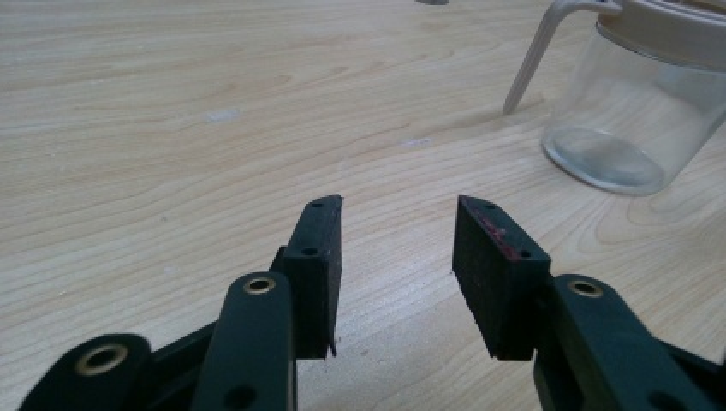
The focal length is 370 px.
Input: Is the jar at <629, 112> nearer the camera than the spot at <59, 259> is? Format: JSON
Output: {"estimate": false}
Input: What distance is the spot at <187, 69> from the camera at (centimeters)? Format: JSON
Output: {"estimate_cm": 28.2}
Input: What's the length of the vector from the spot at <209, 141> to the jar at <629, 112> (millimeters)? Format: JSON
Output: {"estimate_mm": 230}
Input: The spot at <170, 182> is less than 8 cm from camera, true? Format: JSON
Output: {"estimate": false}
